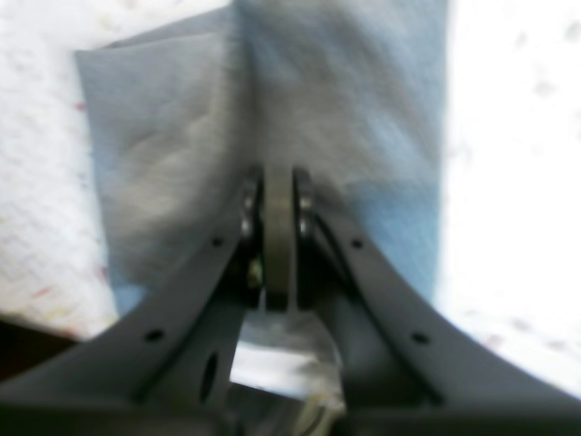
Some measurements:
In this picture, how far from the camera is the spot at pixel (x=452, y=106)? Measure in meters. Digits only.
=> 0.166
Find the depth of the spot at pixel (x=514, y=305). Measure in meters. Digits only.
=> 0.179
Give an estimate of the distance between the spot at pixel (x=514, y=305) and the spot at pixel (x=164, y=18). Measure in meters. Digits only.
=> 0.259
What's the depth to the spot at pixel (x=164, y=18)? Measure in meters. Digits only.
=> 0.199
